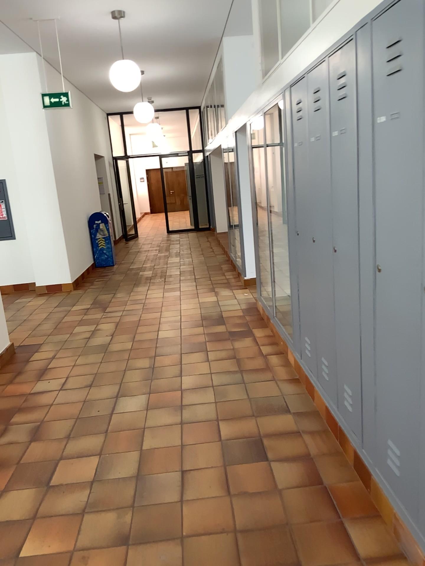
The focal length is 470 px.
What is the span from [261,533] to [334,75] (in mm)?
2231

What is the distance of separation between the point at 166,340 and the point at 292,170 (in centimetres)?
223

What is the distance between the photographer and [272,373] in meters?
3.83

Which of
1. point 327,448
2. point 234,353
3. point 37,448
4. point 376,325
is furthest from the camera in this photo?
point 234,353

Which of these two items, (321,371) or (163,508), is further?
(321,371)

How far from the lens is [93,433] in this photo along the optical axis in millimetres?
3113

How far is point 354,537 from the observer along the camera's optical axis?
81.6 inches

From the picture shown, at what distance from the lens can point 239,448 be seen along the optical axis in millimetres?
2811

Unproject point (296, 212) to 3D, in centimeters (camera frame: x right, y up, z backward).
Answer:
(60, 46, -333)

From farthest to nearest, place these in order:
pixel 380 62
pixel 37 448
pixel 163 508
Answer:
pixel 37 448 → pixel 163 508 → pixel 380 62

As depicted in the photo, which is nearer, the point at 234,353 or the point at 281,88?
the point at 281,88

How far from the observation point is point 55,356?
179 inches

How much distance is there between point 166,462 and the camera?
8.97ft

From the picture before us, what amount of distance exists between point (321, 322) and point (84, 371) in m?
2.21

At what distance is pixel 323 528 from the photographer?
214cm

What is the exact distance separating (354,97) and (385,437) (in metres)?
1.53

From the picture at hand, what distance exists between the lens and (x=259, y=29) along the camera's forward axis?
4238 mm

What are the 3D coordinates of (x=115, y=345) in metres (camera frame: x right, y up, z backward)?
(-0.97, -0.69, -4.73)

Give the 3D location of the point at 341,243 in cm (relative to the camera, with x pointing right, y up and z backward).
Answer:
(67, 17, -245)

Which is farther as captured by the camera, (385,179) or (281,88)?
(281,88)

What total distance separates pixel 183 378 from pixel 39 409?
1.12 m

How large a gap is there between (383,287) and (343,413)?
3.37 ft

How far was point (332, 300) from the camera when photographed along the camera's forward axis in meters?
2.70
